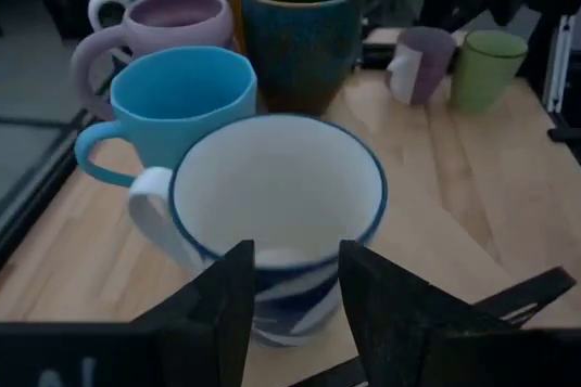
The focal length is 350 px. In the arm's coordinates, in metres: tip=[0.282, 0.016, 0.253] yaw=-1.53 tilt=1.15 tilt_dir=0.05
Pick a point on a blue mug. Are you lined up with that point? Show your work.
Blue mug: pixel (185, 88)
Going straight down, the gripper lands at: (302, 277)
Gap right in the image ≈ -0.072 m
Gap up in the image ≈ 0.173 m
Image right, in the arm's axes = (cos(yaw), sin(yaw)) = (cos(-1.53), sin(-1.53)) = (0.041, -0.999)
Image up, in the arm's axes = (-sin(yaw), cos(yaw)) = (0.999, 0.041)
Move = gap right × image right + gap up × image up = -0.072 × (0.041, -0.999) + 0.173 × (0.999, 0.041) = (0.170, 0.079) m
Target = tip + move = (0.282, 0.016) + (0.170, 0.079) = (0.452, 0.095) m
Length of the move = √(0.170² + 0.079²) = 0.187 m
Lined up (within 0.02 m)? 0.187 ≥ 0.02, so no
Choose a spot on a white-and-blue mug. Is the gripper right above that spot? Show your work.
White-and-blue mug: pixel (276, 182)
Going straight down, the gripper lands at: (302, 277)
Gap right in the image ≈ -0.008 m
Gap up in the image ≈ 0.070 m
Image right, in the arm's axes = (cos(yaw), sin(yaw)) = (cos(-1.53), sin(-1.53)) = (0.041, -0.999)
Image up, in the arm's axes = (-sin(yaw), cos(yaw)) = (0.999, 0.041)
Move = gap right × image right + gap up × image up = -0.008 × (0.041, -0.999) + 0.070 × (0.999, 0.041) = (0.070, 0.011) m
Target = tip + move = (0.282, 0.016) + (0.070, 0.011) = (0.352, 0.027) m
Length of the move = √(0.070² + 0.011²) = 0.071 m
Lined up (within 0.02 m)? 0.071 ≥ 0.02, so no
